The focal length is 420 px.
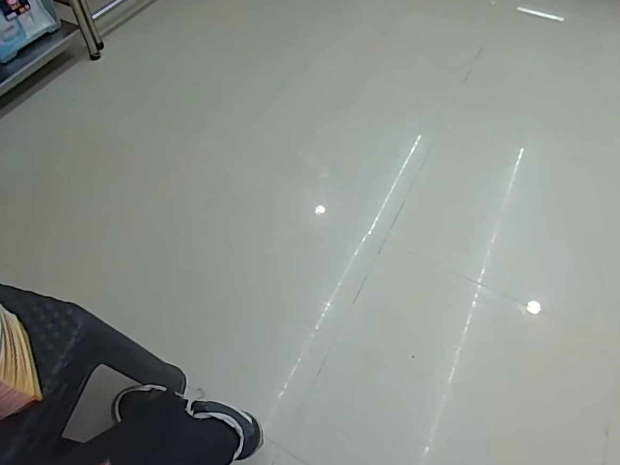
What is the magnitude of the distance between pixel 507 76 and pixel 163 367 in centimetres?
172.5

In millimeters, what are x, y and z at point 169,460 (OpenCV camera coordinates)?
(-169, 271, 498)

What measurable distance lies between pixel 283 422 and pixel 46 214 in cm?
111.1

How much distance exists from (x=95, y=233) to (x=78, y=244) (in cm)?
9.8

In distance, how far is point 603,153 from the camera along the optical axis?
5.420 ft

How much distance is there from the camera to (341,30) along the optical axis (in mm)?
2256

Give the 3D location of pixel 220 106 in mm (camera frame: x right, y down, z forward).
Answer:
(-453, -629, 2018)

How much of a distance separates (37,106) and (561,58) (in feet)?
8.175

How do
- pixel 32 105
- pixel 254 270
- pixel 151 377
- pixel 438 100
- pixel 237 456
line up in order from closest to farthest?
pixel 237 456 → pixel 151 377 → pixel 32 105 → pixel 438 100 → pixel 254 270

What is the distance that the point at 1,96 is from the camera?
131.3cm

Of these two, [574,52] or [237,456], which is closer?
[237,456]

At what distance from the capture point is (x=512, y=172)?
6.109 feet

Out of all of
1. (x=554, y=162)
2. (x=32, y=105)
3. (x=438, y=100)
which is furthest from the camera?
(x=438, y=100)

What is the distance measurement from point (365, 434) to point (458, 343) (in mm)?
313

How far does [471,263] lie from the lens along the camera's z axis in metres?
1.941

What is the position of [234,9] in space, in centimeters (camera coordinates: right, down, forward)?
(-38.1, -110.7, 198.7)

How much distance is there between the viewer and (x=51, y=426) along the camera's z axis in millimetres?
526

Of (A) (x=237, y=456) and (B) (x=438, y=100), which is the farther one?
(B) (x=438, y=100)

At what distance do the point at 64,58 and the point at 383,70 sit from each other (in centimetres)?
138.0

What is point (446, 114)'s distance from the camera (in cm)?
194.0

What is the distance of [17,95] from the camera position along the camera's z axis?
136.4 cm

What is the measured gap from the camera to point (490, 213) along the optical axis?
1920mm
